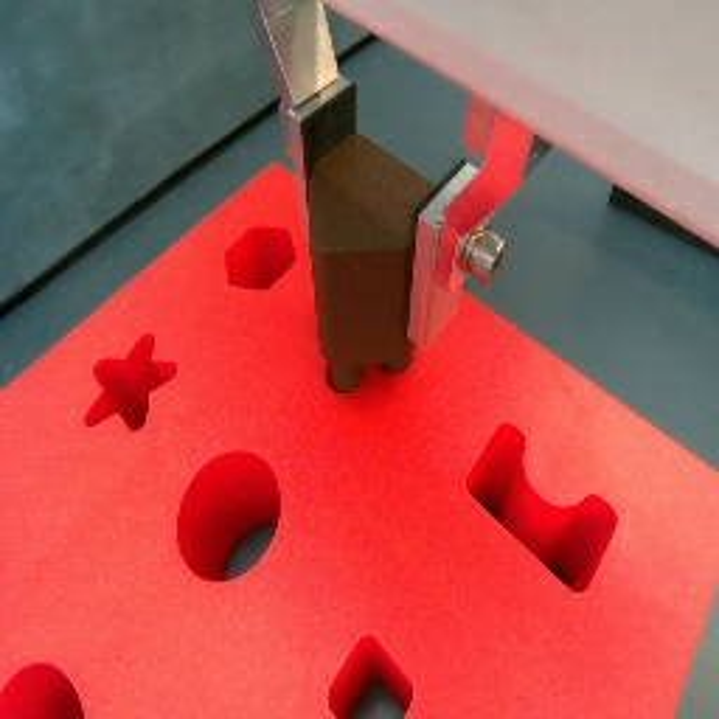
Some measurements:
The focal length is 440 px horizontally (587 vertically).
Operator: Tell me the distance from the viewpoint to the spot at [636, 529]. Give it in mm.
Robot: 131 mm
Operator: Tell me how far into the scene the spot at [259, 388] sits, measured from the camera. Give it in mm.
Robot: 170 mm
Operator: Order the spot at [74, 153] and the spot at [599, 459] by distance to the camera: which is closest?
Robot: The spot at [599, 459]
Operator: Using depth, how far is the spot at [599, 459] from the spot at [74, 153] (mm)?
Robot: 338 mm
